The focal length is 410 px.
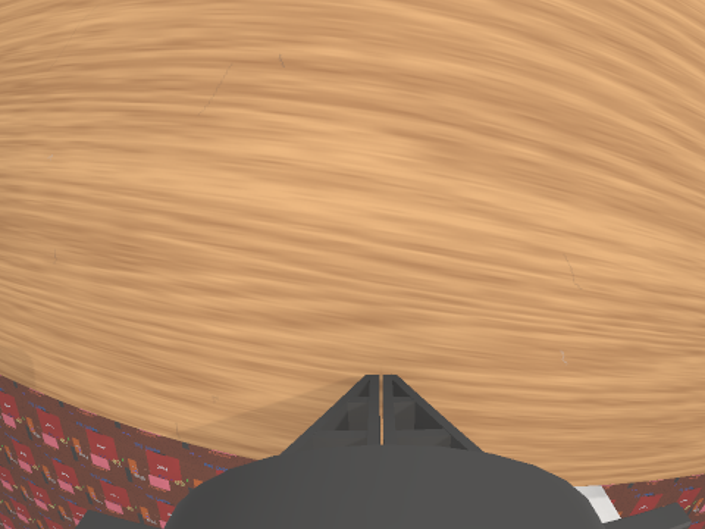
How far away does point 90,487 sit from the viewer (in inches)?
53.25

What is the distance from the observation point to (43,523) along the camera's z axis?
1.508 m

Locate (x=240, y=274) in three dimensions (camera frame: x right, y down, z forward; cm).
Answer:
(-2.9, 0.2, 10.4)

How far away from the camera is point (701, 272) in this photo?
95 millimetres

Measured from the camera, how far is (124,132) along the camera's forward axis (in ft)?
0.316

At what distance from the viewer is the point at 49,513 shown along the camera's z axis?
146.6 centimetres

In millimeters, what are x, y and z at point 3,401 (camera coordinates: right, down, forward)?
(-1566, 586, 1288)

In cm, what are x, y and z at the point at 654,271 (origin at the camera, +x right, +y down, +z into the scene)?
(8.7, 0.1, 9.6)

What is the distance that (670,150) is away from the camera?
87 millimetres

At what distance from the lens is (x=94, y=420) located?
49.01 inches

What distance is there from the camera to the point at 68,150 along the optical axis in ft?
0.323

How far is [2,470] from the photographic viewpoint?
143.1 cm
